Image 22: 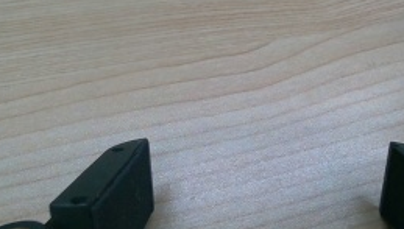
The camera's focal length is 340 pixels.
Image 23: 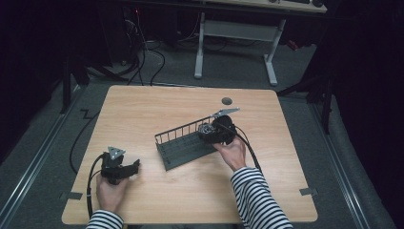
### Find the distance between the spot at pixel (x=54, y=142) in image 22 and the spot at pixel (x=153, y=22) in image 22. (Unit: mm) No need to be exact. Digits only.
65

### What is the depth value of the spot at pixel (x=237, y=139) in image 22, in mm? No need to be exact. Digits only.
118

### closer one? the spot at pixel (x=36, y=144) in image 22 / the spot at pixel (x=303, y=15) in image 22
spot at pixel (x=36, y=144) in image 22

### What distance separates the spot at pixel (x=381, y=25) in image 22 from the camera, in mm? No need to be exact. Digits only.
143

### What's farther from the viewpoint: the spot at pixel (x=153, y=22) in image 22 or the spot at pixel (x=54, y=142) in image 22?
spot at pixel (x=153, y=22) in image 22

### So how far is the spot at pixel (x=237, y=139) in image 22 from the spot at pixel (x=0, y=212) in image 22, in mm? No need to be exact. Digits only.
79

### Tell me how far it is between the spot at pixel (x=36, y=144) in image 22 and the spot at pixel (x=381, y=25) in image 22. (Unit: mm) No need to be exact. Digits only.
145

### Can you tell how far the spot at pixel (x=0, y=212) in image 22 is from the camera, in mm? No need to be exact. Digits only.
110

